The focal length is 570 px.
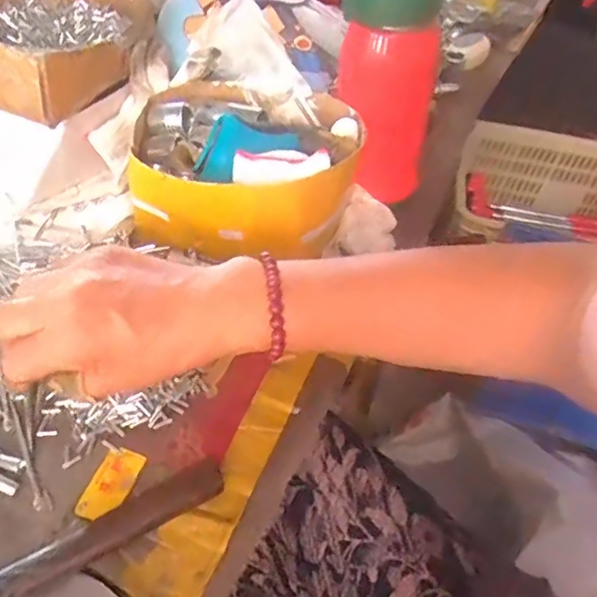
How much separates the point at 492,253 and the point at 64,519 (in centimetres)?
29.7

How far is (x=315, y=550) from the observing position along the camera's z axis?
0.462 meters

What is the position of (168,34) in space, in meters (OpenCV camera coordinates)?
(-0.131, -0.264, 0.555)

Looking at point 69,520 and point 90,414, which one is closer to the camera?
point 69,520

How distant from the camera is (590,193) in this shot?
1.275 metres

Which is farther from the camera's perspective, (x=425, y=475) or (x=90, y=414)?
(x=425, y=475)

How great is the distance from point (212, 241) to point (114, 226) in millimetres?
103

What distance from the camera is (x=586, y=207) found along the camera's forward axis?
4.313 feet

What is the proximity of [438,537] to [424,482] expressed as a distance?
0.467m

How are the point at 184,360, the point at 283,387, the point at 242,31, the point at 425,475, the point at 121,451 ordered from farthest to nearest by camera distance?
the point at 425,475 > the point at 242,31 > the point at 283,387 > the point at 121,451 > the point at 184,360

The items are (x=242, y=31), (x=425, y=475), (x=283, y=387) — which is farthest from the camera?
(x=425, y=475)

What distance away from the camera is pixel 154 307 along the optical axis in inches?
12.31

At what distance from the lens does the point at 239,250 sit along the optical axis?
44.0 centimetres

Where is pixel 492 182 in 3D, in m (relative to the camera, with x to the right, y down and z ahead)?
(0.436, -0.262, 1.312)

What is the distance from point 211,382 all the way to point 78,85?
0.260 meters

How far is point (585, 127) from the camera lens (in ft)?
4.373

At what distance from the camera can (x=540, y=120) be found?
126.8 centimetres

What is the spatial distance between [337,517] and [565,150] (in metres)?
1.062

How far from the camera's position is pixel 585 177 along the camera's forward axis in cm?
123.0

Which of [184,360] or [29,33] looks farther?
[29,33]

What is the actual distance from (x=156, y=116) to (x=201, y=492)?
0.308 meters

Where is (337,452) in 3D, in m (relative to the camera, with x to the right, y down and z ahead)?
(0.032, 0.131, 0.491)

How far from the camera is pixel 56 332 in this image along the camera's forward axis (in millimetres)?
304
